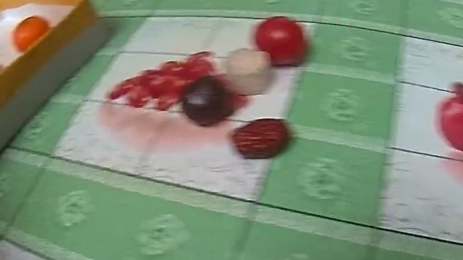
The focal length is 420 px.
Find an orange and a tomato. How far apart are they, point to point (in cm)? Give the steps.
Orange: pixel (31, 29), depth ≈ 29.6 cm
Tomato: pixel (277, 35), depth ≈ 23.1 cm
Difference across the image ≈ 19.5 cm
Depth difference = 29.6 - 23.1 = 6.5 cm
Distance = √(difference across the image² + depth difference²) = √(19.5² + 6.5²) = 20.6 cm
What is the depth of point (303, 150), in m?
0.211
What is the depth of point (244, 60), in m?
0.231
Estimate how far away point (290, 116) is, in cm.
22.6
